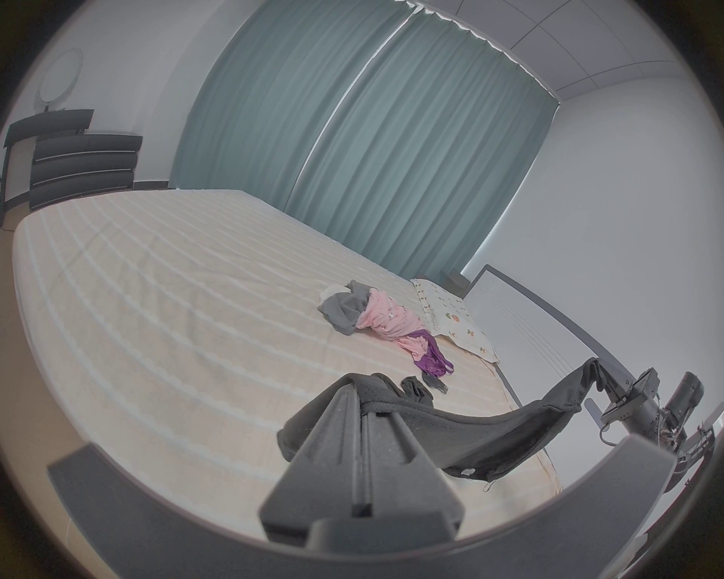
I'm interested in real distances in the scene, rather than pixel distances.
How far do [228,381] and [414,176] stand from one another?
171.0 centimetres

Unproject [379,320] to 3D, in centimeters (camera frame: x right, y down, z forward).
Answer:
(5.3, 9.2, 56.5)

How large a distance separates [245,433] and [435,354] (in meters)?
0.598

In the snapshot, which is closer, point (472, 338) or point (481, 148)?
point (472, 338)

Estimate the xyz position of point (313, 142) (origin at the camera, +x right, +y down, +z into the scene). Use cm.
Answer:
(-39.8, -121.1, 135.5)

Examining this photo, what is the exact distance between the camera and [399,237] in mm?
1647

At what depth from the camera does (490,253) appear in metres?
1.429

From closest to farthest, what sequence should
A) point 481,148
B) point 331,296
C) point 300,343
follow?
point 300,343
point 331,296
point 481,148

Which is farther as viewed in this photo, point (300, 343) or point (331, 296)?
point (331, 296)

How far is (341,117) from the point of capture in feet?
4.128

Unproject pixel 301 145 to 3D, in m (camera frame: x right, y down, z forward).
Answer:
(-0.504, -1.202, 1.368)

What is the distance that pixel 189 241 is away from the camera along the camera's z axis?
48.3 centimetres

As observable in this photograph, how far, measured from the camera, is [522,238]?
1.131 m

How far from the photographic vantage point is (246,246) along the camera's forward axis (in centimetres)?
65.3

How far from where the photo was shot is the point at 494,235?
148.1 centimetres

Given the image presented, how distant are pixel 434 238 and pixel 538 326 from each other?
112.3 cm

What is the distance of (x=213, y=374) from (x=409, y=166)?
1731 mm

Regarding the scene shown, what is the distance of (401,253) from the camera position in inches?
67.08

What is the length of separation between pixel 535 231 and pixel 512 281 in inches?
16.29

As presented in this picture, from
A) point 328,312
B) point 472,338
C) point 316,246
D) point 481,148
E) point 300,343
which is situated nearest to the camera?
point 300,343

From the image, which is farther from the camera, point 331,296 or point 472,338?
point 472,338

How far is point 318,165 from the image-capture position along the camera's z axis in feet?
4.705

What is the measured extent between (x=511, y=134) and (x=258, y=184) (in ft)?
7.672
